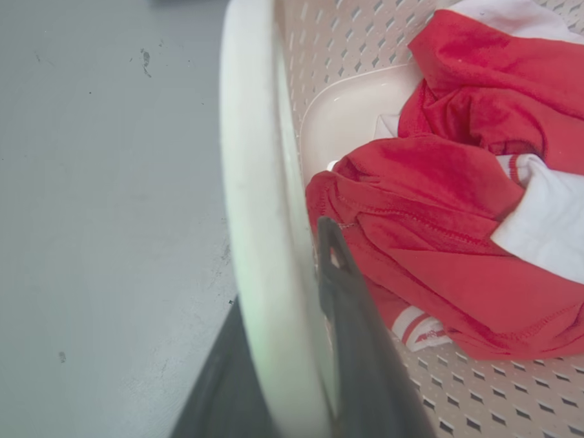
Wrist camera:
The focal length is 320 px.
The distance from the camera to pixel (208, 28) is 42.6 cm.
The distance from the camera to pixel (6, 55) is 44.4 cm.
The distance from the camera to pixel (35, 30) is 44.3 cm.
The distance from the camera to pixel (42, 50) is 44.1 cm.
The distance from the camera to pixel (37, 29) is 44.3 cm.
